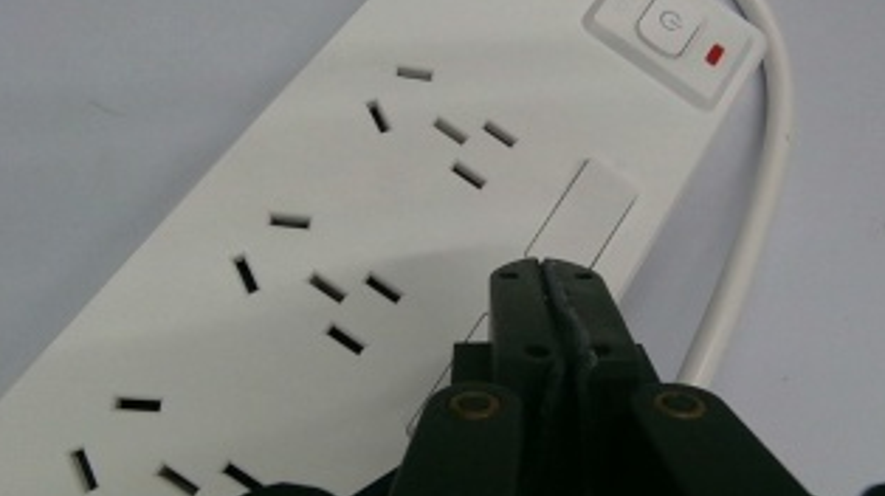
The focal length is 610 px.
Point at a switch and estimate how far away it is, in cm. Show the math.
Position in the image: (672, 21)
Endpoints: (650, 9), (692, 37)
Size in pixels = sqrt((692 - 650)^2 + (37 - 9)^2) = 50 px
Actual size ≈ 1.3 cm
Distance from the camera = focal length * actual size / size in pixels = 610 * 1.3 / 50 = 15.9 cm
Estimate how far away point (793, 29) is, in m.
0.194
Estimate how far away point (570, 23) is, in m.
0.148
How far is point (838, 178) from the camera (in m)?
0.184
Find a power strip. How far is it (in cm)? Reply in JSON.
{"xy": [483, 136], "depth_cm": 13.6}
